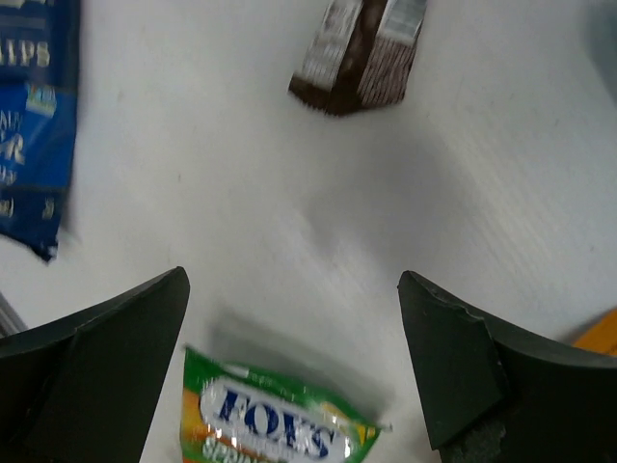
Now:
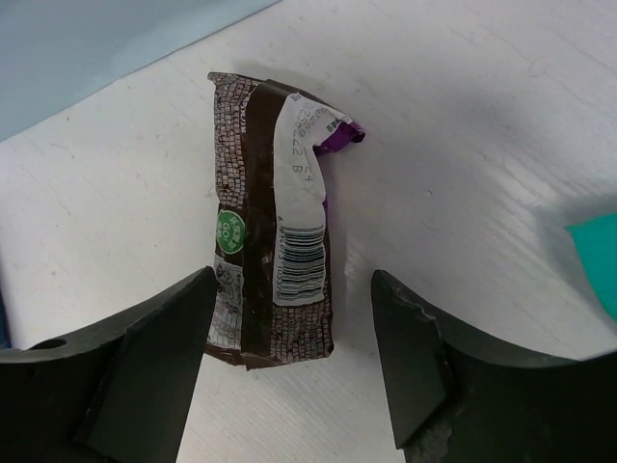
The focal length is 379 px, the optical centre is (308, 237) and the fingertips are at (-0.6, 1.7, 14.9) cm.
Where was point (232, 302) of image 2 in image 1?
[339, 36]
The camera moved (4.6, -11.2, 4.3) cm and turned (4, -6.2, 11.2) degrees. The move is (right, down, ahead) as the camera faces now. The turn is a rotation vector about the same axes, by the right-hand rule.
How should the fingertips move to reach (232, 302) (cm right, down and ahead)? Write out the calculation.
Same point in image 1: (339, 36)
Lens distortion: small
Corrected for the turn = (339, 36) rotated by (-4, 6.2, -11.2) degrees = (342, 61)
Shift in y = 61 - 302 = -241 px
Pixels from centre = 61 - 237 = -176 px
Depth = (focal length * move down - pixels from centre * move ahead) / shift = (379 * (-11.2) - (-176) * 4.3) / (-241) = (-4244.8 - (-756.8)) / (-241) = -3488 / (-241) = 14.5 cm
Right of the camera = (x - centre x) * depth / focal length = (232 - 308) * 14.5 / 379 = -2.9 cm
Down from the camera = (y - centre y) * depth / focal length = (302 - 237) * 14.5 / 379 = 2.5 cm
Offset = (right, down, depth) - fingertips = (-2.9, 2.5, 14.5) - (-0.6, 1.7, 14.9) = (-2.3, 0.8, -0.4) cm
Between the fingers? maybe
